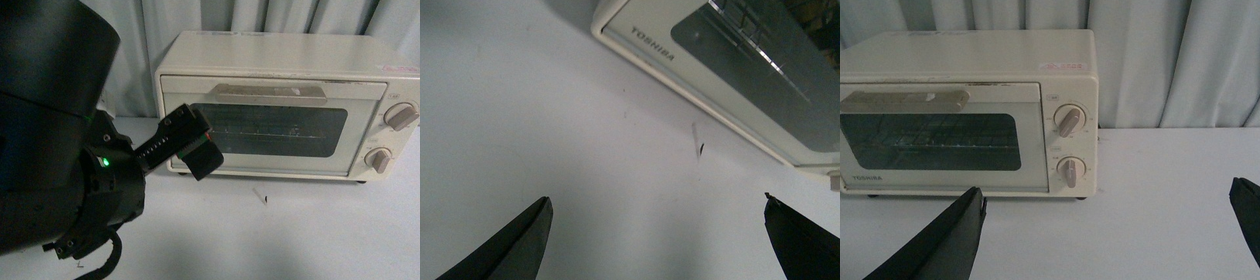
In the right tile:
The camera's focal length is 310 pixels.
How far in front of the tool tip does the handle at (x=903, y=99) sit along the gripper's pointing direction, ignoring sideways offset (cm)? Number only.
21.6
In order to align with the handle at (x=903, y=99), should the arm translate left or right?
left
